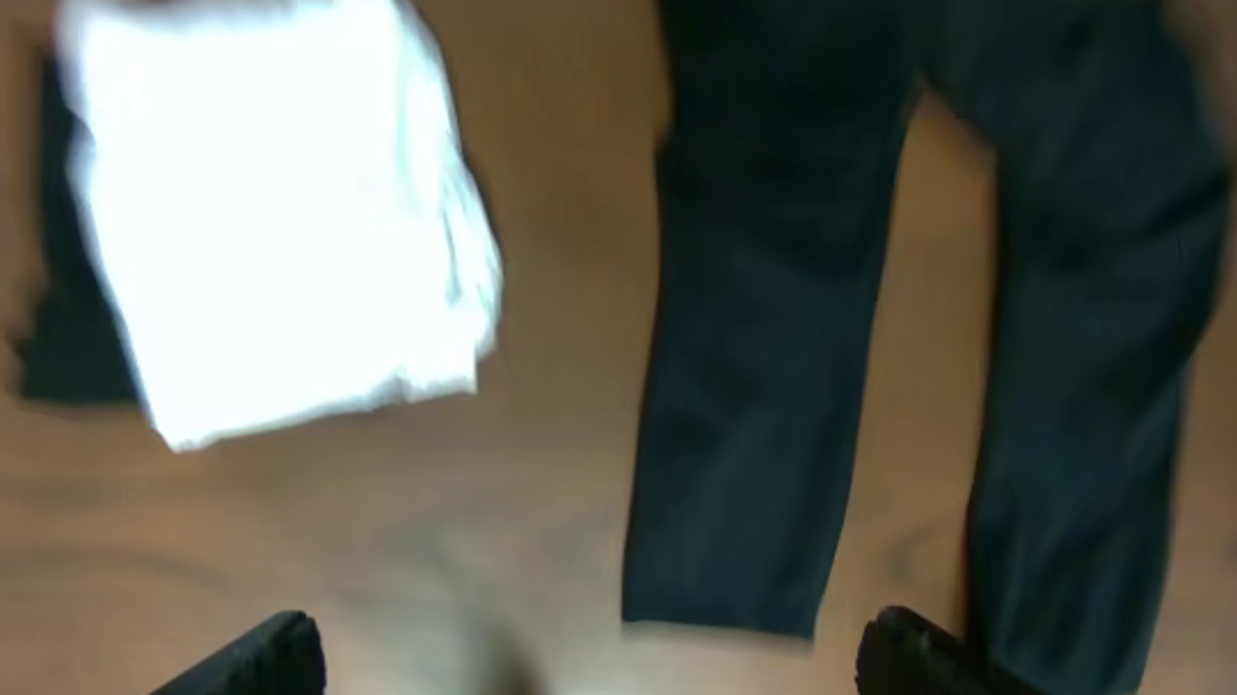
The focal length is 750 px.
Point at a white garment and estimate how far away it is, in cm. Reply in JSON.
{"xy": [286, 234], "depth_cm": 36.6}
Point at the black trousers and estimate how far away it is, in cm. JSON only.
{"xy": [801, 49], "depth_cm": 46.5}
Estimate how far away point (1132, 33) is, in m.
0.482
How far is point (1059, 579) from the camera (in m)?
0.462
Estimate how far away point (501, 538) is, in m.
0.445
